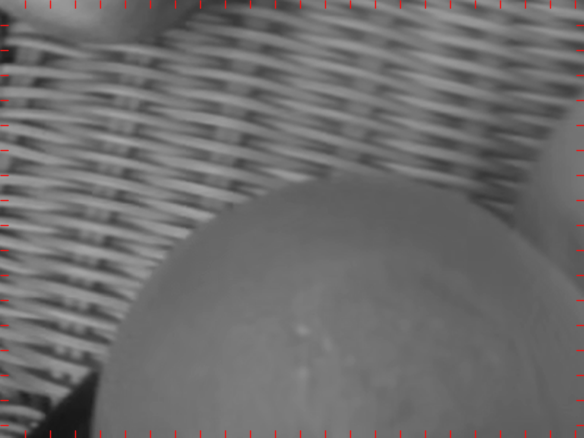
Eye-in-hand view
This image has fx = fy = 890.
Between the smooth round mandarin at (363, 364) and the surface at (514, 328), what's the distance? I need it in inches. roughly 0.6 in
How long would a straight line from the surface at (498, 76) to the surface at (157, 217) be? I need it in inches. roughly 3.1 in
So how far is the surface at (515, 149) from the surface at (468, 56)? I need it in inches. roughly 0.9 in
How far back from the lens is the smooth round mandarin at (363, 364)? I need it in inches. roughly 3.0 in
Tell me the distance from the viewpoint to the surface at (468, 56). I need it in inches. roughly 7.4 in
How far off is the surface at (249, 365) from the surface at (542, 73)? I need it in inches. roughly 5.2 in
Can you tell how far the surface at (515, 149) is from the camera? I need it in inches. roughly 7.4 in
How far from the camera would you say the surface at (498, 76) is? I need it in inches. roughly 7.4 in
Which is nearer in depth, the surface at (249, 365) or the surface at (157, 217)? the surface at (249, 365)
